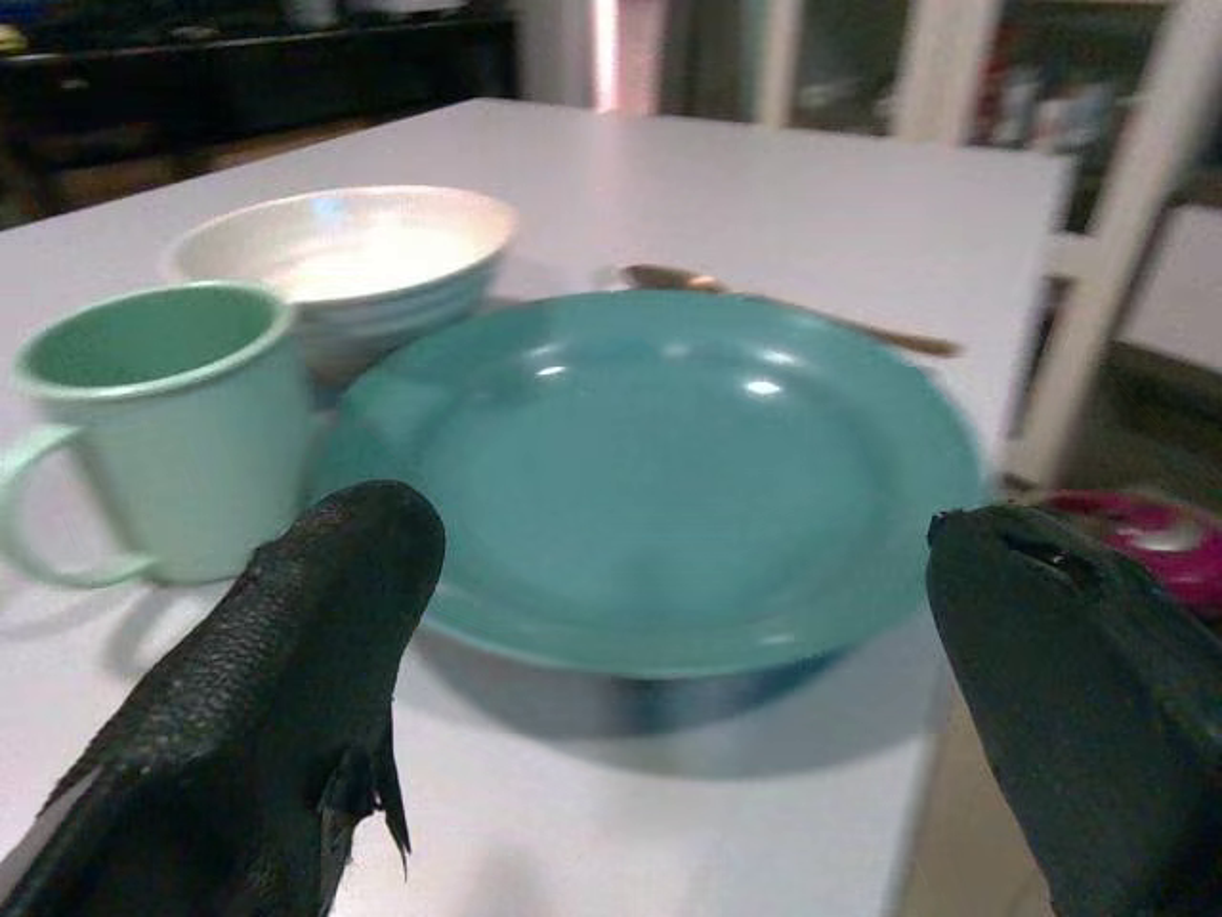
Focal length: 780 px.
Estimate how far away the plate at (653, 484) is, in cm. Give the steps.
True size ≈ 22.6 cm
Edge pixels: (316, 473), (980, 496)
Apparent size = √((980 - 316)² + (496 - 473)²) = 664 px
Depth = focal length · true size / apparent size = 780 · 22.6 / 664 = 26.5 cm
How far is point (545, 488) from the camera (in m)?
0.295
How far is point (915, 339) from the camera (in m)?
0.389
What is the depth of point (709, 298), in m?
0.374
